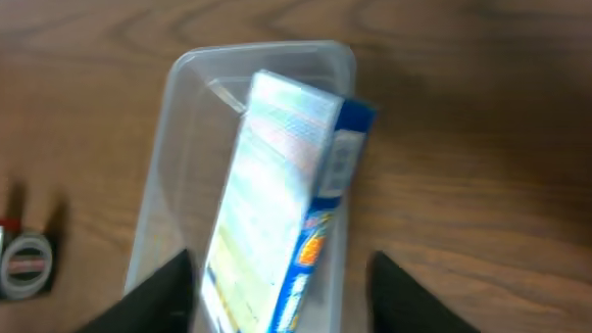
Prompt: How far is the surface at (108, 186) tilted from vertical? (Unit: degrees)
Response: 90

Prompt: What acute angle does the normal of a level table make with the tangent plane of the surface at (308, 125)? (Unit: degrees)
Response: 58

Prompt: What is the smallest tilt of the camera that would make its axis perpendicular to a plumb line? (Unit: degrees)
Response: 71

